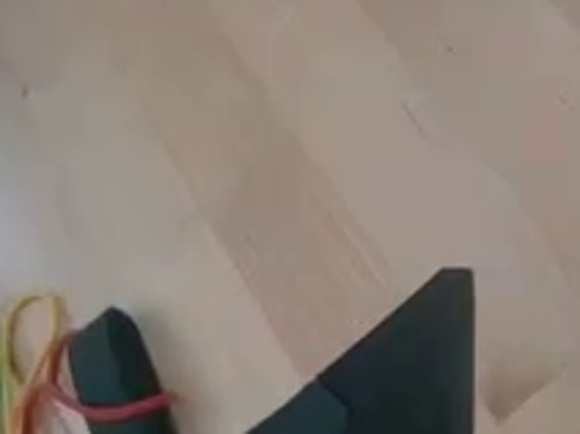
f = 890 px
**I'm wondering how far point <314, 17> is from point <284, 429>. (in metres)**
0.27 m.

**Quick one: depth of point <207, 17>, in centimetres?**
36 cm.

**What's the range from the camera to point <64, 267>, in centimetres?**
38 cm.

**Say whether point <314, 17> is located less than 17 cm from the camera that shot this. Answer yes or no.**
No.

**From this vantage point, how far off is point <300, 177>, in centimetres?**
32 cm.

